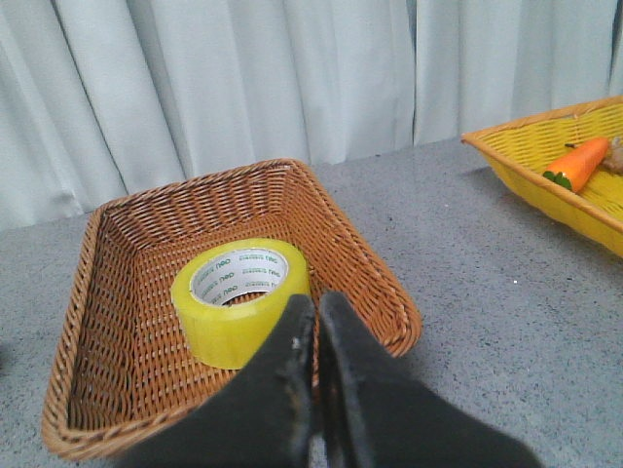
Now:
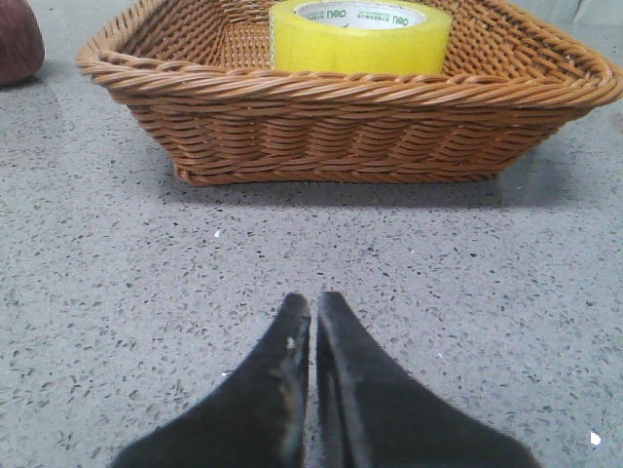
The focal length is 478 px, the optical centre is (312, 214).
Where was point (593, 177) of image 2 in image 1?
[433, 354]
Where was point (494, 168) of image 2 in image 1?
hidden
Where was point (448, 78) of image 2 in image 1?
hidden
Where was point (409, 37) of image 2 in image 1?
[278, 302]
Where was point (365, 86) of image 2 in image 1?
hidden
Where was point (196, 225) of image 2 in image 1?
out of view
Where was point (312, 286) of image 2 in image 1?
out of view
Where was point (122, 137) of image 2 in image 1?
hidden
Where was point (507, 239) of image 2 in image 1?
hidden
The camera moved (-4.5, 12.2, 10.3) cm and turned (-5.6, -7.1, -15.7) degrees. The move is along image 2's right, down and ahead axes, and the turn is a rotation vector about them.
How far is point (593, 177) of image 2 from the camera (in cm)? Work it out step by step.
Same point in image 1: (433, 354)
Lens distortion: small
Corrected for the turn = (433, 354) rotated by (5.6, 7.1, 15.7) degrees = (456, 344)
Parallax in y = 344 - 177 = 167 px
Pixels from centre = 344 - 214 = 130 px
Depth = (focal length * move down - pixels from centre * move ahead) / parallax = (478 * 12.2 - 130 * 10.3) / 167 = (5831.6 - 1339) / 167 = 4492.6 / 167 = 26.9 cm
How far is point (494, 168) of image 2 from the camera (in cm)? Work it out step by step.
Same point in image 1: hidden, so can't triangulate
Depth by eye: about 24.9 cm
